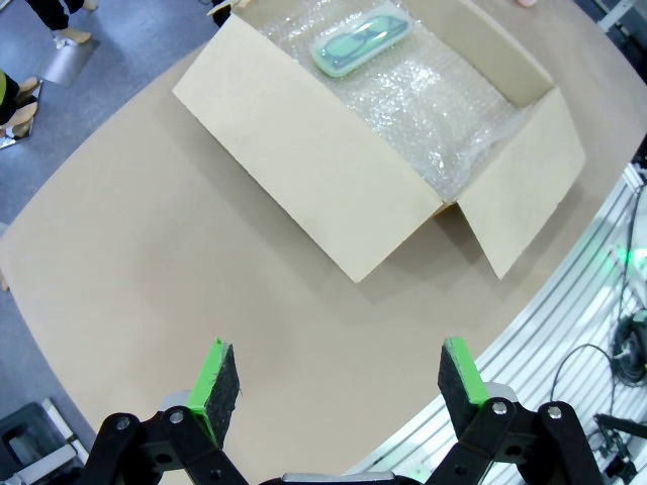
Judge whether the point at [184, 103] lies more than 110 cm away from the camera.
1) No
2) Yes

1

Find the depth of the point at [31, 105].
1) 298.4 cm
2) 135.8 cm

2

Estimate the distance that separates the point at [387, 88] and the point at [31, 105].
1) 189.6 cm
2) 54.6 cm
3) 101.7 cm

1

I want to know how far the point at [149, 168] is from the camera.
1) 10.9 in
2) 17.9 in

2

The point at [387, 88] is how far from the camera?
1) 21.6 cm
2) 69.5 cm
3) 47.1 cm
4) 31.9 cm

3

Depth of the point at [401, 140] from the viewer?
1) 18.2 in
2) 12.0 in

1

